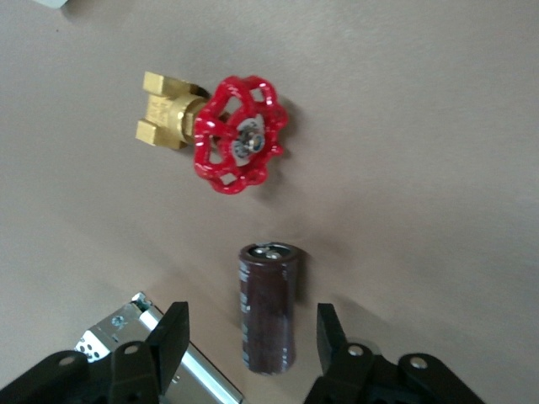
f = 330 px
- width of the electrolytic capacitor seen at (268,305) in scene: 2.6 centimeters
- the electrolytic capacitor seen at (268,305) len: 6.5 centimeters
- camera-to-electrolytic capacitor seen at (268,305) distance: 15.4 centimeters
